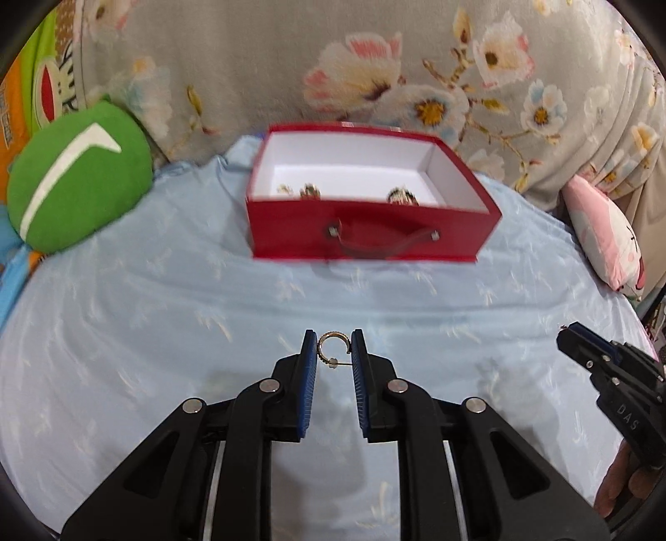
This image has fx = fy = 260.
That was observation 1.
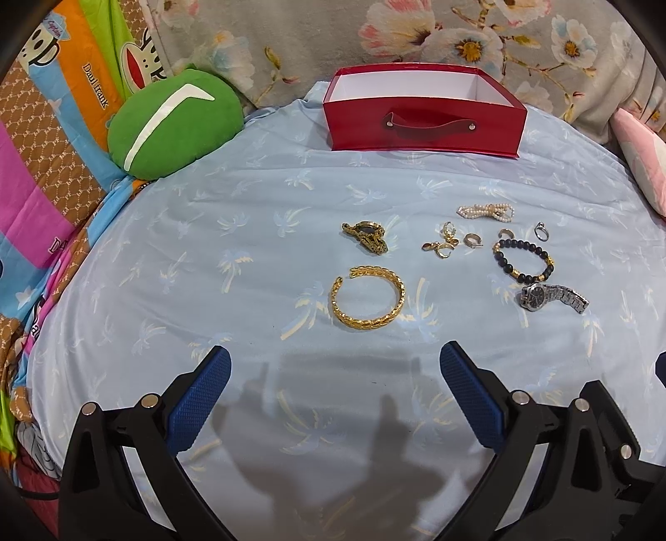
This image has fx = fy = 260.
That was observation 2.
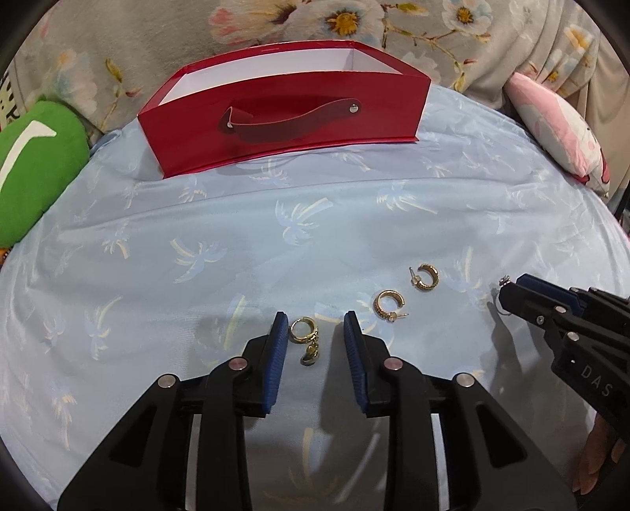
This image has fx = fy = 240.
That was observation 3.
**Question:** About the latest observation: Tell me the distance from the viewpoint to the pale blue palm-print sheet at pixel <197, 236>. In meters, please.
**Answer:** about 0.172 meters

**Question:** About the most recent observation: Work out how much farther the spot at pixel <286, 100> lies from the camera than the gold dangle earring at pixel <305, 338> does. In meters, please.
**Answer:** about 0.079 meters

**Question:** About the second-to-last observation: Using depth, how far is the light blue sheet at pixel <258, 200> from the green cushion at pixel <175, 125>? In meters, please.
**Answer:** about 0.373 meters

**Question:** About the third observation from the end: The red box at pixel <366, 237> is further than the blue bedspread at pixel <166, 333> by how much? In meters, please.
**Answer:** about 0.082 meters

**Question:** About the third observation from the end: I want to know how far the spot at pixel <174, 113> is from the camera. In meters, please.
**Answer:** about 0.373 meters

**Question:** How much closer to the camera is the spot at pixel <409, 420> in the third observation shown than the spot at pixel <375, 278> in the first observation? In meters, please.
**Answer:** 0.258 meters

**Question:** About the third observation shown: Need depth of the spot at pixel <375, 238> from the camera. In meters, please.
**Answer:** about 0.169 meters

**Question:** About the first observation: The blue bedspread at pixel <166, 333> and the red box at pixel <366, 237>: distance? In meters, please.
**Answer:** about 0.248 meters

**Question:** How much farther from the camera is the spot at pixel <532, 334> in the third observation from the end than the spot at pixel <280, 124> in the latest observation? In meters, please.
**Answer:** 0.067 meters

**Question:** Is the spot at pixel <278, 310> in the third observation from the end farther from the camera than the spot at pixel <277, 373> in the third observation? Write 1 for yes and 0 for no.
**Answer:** 1

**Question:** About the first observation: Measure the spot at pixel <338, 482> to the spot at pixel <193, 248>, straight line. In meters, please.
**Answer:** about 0.320 meters

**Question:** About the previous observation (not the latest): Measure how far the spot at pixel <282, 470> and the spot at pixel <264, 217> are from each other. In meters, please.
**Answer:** about 0.263 meters

